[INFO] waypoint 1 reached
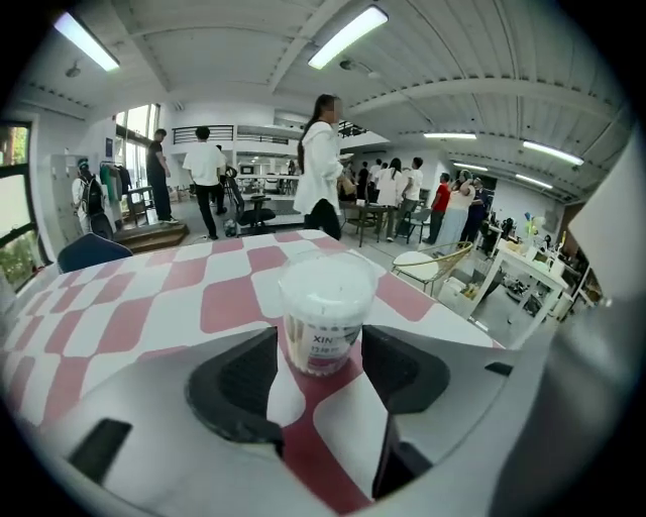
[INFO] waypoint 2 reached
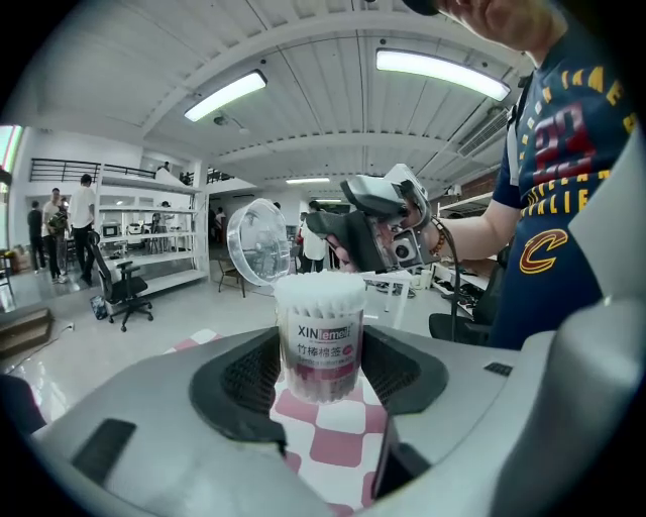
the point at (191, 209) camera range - 244 centimetres.
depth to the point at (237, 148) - 277 centimetres.
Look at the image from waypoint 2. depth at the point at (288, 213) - 565 centimetres.
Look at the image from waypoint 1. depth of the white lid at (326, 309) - 7 centimetres.
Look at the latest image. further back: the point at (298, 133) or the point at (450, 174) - The point at (450, 174).
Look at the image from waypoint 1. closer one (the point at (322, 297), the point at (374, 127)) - The point at (322, 297).
